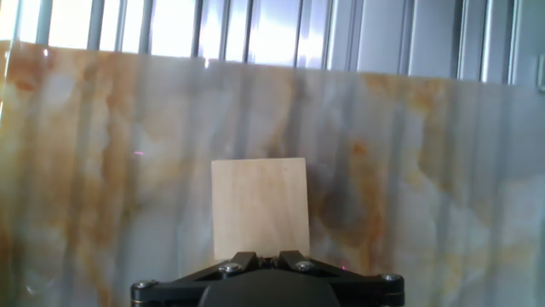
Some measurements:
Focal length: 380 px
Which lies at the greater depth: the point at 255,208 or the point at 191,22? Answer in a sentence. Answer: Between the point at 255,208 and the point at 191,22, the object deeper in the scene is the point at 191,22.
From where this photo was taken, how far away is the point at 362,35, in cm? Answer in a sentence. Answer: In camera coordinates, the point at 362,35 has a depth of 29.8 cm.
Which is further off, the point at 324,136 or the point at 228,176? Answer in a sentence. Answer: Between the point at 228,176 and the point at 324,136, the one that lies farther from the camera is the point at 324,136.
